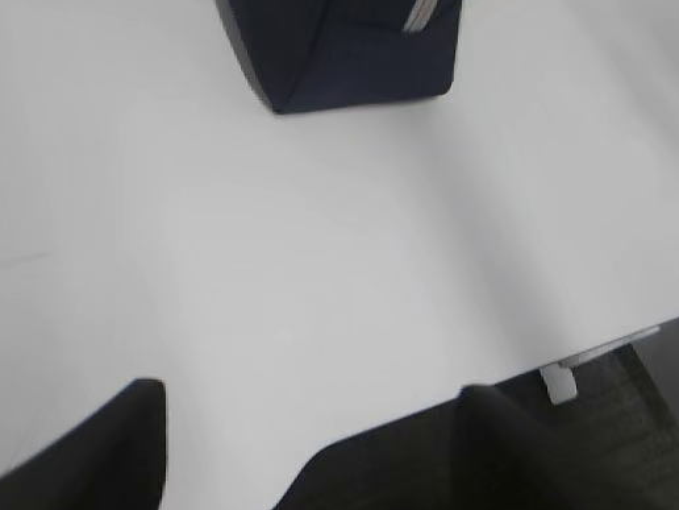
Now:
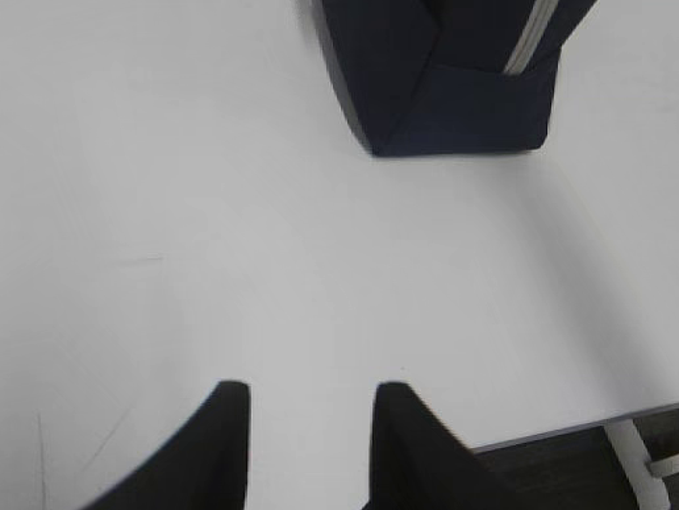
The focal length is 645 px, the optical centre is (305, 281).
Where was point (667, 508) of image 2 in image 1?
[574, 394]
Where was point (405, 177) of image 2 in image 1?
[310, 135]
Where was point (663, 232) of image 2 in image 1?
[567, 178]
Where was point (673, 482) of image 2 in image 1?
[580, 371]
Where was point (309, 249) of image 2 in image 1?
[213, 226]
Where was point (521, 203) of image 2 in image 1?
[429, 157]
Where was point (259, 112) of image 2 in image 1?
[146, 68]
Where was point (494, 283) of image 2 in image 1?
[403, 247]
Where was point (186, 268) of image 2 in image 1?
[79, 259]
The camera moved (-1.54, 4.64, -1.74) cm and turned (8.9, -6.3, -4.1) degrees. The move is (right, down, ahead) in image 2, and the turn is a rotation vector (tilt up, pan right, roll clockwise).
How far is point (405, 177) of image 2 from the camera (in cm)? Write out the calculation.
In image 1: (310, 135)
Lens distortion: small
Without the rotation = (310, 135) rotated by (-8.9, 6.3, 4.1) degrees = (387, 240)
Shift in y = 240 − 177 = 63 px
Pixels from centre = 240 − 281 = -41 px
Depth = (focal length × move down − pixels from centre × move ahead) / shift = (645 × 4.64 − (-41) × (-1.74)) / 63 = (2992.8 − 71.34) / 63 = 2921.46 / 63 = 46.4 cm
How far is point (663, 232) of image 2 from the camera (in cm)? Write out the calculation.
In image 1: (567, 178)
Lens distortion: small
Without the rotation = (567, 178) rotated by (-8.9, 6.3, 4.1) degrees = (654, 299)
Shift in y = 299 − 232 = 67 px
Pixels from centre = 299 − 281 = 18 px
Depth = (focal length × move down − pixels from centre × move ahead) / shift = (645 × 4.64 − 18 × (-1.74)) / 67 = (2992.8 − (-31.32)) / 67 = 3024.12 / 67 = 45.1 cm
